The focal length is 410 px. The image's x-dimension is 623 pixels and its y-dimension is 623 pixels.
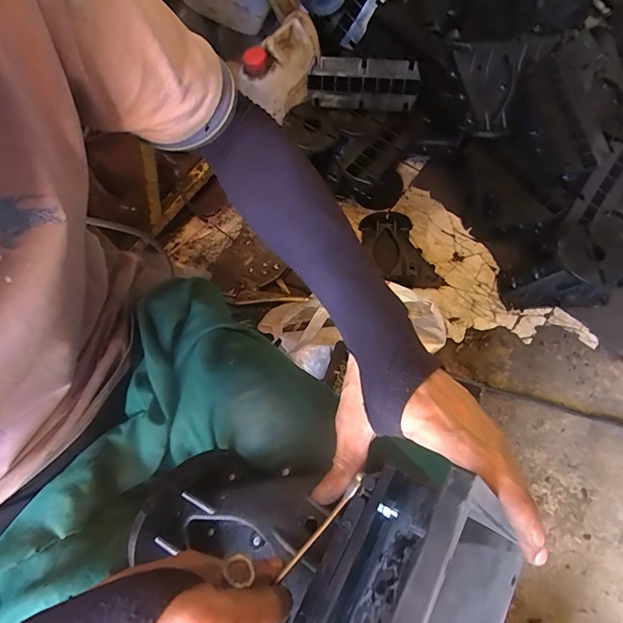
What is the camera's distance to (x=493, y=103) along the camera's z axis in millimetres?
745

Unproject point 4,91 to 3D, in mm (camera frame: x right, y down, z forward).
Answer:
(-160, -115, 214)

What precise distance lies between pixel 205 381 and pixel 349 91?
0.684 m

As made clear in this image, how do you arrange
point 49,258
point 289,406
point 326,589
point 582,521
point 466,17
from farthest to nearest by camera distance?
point 466,17 > point 582,521 > point 289,406 > point 49,258 > point 326,589

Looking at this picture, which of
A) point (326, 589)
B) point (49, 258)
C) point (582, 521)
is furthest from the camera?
point (582, 521)

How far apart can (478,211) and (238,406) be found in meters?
0.762

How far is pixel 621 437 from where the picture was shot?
0.745m

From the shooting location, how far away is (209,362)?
39.0 centimetres

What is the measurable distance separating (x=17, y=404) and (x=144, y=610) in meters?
0.206

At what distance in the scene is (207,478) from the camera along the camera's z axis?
1.107 ft

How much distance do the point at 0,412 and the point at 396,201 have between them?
84.8cm

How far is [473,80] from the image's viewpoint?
73.5 centimetres

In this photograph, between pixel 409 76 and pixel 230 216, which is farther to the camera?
pixel 230 216

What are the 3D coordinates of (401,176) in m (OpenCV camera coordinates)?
(0.213, -0.319, 0.969)

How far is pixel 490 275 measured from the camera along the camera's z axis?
0.866 meters

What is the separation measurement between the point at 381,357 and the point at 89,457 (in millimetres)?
287

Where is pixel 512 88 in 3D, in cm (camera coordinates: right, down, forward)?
(38.1, -42.2, 77.7)

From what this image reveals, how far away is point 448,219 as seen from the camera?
3.040ft

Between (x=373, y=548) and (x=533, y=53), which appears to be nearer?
(x=373, y=548)

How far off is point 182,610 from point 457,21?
98.8 centimetres

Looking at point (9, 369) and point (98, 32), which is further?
point (9, 369)

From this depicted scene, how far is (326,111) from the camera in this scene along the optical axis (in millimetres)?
839

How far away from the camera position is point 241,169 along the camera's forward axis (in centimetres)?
35.8
